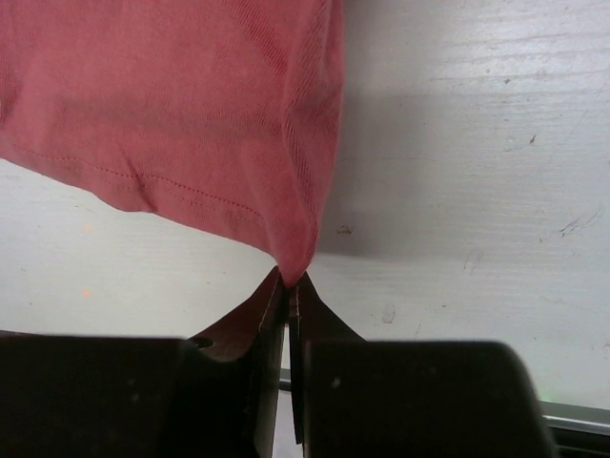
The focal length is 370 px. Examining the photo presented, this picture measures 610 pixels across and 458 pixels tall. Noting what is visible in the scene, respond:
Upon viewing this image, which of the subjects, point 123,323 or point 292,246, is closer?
point 292,246

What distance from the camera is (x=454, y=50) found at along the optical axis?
0.338 ft

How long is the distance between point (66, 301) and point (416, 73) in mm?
241

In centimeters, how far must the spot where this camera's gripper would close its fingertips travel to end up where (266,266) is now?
2.7

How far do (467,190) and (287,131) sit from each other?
0.212 ft

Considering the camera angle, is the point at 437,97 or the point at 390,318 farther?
the point at 390,318

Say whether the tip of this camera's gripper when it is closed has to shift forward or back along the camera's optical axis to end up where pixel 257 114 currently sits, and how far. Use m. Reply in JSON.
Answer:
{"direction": "back", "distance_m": 0.028}

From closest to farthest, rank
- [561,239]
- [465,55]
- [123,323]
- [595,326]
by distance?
[465,55] → [561,239] → [595,326] → [123,323]

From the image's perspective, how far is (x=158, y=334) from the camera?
233mm

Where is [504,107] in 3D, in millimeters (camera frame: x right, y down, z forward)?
(59, -38, 109)

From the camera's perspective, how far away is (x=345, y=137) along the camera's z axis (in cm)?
12.6

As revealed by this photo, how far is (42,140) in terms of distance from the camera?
146 millimetres

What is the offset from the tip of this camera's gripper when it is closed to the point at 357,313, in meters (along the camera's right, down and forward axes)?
(0.032, 0.021, 0.030)

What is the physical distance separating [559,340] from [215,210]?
0.515ft

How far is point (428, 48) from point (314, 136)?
42 mm

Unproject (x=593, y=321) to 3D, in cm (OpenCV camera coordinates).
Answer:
(11.7, 3.5, 15.0)

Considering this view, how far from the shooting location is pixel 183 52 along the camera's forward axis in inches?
4.55

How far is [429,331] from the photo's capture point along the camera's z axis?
0.575ft

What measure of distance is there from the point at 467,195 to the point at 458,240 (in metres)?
0.020

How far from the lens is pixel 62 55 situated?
126 millimetres

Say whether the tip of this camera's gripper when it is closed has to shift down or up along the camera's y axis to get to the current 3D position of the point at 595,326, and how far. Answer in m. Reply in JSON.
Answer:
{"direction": "down", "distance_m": 0.021}

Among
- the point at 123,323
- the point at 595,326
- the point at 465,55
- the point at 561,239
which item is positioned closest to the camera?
the point at 465,55

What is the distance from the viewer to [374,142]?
0.410 ft

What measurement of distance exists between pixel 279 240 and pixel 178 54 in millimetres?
71

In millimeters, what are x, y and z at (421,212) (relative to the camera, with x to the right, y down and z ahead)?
(43, -8, 137)

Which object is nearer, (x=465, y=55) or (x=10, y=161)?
(x=465, y=55)

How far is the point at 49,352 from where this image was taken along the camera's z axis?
0.110ft
